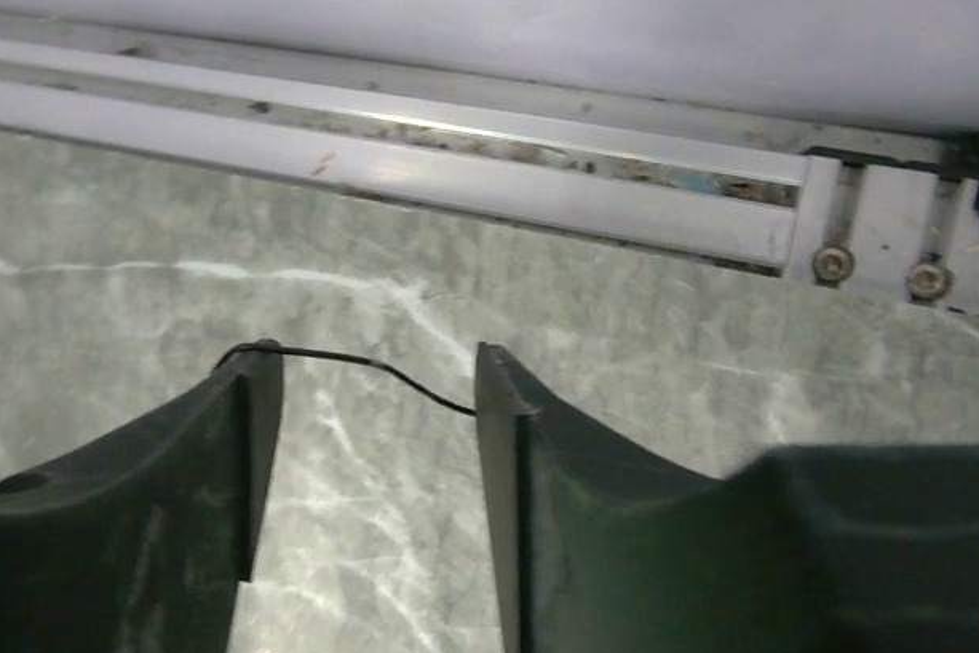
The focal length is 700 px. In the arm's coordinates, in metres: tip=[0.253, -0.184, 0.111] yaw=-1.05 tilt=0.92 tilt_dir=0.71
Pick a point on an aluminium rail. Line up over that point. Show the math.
Aluminium rail: at (355, 150)
Where the gripper would land: (463, 333)
Error right in the picture ≈ -0.042 m
Error up in the picture ≈ 0.069 m
Picture right, in the arm's axes = (cos(yaw), sin(yaw)) = (cos(-1.05), sin(-1.05)) = (0.498, -0.867)
Picture up, in the arm's axes = (-sin(yaw), cos(yaw)) = (0.867, 0.498)
Move = error right × picture right + error up × picture up = -0.042 × (0.498, -0.867) + 0.069 × (0.867, 0.498) = (0.039, 0.071) m
New position = tip + move = (0.253, -0.184) + (0.039, 0.071) = (0.292, -0.113) m
Distance to move = √(0.039² + 0.071²) = 0.081 m
Lined up to begin with (within 0.02 m)? 0.081 ≥ 0.02, so no
